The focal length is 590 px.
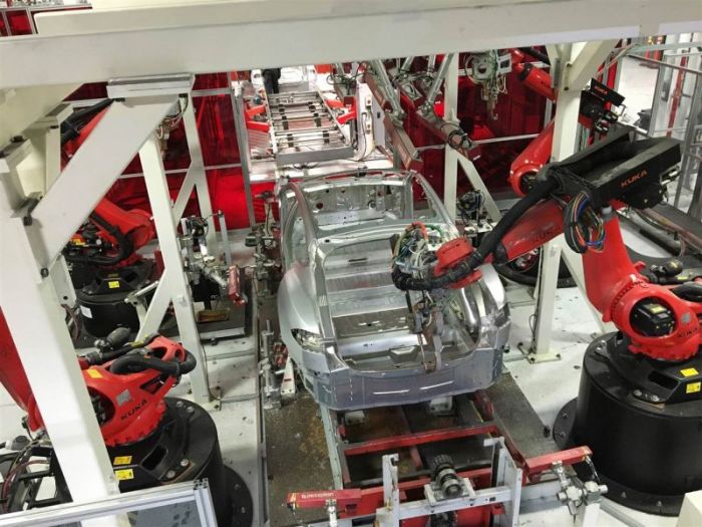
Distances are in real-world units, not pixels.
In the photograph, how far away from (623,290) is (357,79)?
521cm

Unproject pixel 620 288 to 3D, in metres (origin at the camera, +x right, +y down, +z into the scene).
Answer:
(1.72, 0.16, 3.79)

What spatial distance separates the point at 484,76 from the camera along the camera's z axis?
5062 mm

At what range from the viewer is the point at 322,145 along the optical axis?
8781 mm

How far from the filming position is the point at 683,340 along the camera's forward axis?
3.81 m

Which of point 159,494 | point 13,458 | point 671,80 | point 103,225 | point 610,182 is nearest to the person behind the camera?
point 159,494

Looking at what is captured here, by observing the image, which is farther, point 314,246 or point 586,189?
point 314,246

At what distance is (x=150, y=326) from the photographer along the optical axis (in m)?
5.06

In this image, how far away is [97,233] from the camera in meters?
6.23

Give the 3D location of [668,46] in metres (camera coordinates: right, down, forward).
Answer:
(3.38, -2.30, 6.29)

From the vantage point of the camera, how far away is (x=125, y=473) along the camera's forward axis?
369 centimetres

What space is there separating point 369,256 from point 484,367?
175 cm

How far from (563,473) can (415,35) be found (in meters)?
2.47

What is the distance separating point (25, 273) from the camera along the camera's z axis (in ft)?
7.00

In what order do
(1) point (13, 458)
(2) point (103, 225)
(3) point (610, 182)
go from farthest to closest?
1. (2) point (103, 225)
2. (1) point (13, 458)
3. (3) point (610, 182)

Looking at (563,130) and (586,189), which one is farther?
(563,130)

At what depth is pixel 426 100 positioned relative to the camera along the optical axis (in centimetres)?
570

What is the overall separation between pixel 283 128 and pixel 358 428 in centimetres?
611

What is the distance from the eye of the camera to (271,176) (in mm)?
9539

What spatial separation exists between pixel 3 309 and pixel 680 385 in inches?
152

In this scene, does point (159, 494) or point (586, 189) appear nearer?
point (159, 494)

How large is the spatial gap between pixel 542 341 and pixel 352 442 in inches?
92.0

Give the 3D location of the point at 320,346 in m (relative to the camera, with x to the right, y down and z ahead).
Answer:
(-0.21, 0.57, 4.07)
